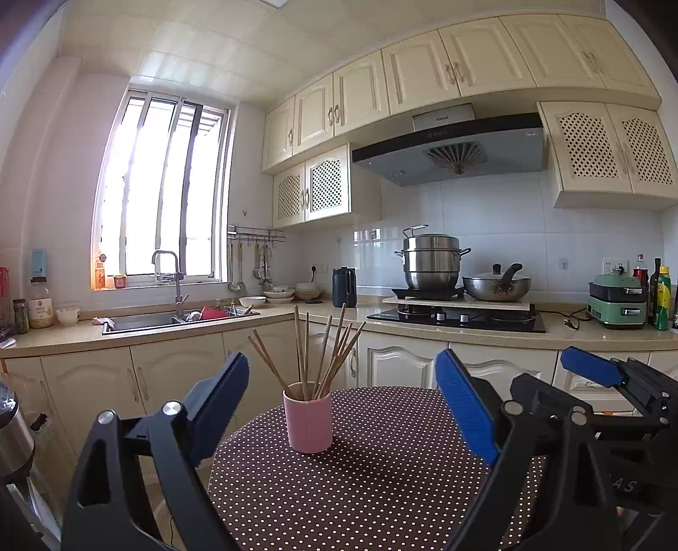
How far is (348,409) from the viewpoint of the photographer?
528 millimetres

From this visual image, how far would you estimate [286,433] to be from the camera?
430mm

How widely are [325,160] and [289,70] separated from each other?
28.21 inches

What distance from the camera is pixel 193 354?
913 mm

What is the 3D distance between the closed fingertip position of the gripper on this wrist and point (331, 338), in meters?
1.10

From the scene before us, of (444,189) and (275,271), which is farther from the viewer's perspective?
(275,271)

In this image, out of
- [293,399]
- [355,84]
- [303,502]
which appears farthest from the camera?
[355,84]

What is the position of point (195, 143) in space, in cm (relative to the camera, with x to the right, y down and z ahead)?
(-103.4, -99.0, 143.7)

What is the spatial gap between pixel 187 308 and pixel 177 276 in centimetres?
21.9

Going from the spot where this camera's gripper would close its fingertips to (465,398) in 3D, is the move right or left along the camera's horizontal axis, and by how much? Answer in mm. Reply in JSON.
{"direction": "right", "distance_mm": 45}

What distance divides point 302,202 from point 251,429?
1.48 metres

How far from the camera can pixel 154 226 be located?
128.3cm

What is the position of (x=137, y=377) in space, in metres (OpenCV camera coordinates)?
(-0.769, 0.350, 0.711)

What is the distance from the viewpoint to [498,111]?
0.85 metres

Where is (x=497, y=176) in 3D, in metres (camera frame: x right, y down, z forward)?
(0.836, -0.579, 1.139)

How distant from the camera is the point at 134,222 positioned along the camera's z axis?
3.861 ft

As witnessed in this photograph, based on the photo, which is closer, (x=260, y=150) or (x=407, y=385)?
(x=407, y=385)

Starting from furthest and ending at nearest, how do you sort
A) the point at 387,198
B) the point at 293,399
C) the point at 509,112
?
the point at 387,198, the point at 509,112, the point at 293,399

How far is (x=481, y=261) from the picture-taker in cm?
125.1

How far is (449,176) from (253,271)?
1410 mm

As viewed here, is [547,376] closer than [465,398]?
No

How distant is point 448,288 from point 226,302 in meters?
1.27

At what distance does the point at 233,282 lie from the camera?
5.359 ft

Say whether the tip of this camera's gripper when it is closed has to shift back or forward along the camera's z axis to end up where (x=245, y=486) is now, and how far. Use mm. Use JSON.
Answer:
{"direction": "forward", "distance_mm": 142}

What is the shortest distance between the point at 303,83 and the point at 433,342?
5.904ft

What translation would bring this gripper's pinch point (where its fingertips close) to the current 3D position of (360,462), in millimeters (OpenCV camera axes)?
(31, 250, 215)

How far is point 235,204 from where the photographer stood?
163.7 centimetres
